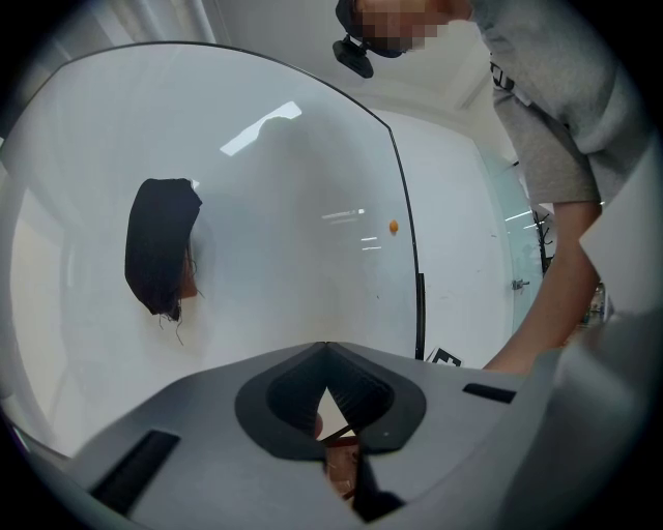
Seen from the camera, the point at x=253, y=328 lies at a depth of 18.0 centimetres.
From the viewpoint of this photo, the point at x=215, y=228 is 16.1 centimetres away.
Of the point at x=458, y=190 and the point at x=210, y=336, the one nearer the lens is the point at x=210, y=336.
The distance from the camera to the point at x=215, y=145 is 16.2 centimetres.
Comparing the point at x=407, y=207 and the point at x=373, y=324, the smaller distance from the camera belongs to the point at x=373, y=324.
Straight-line distance, the point at x=458, y=190 to the point at x=215, y=145: 148.5 centimetres.
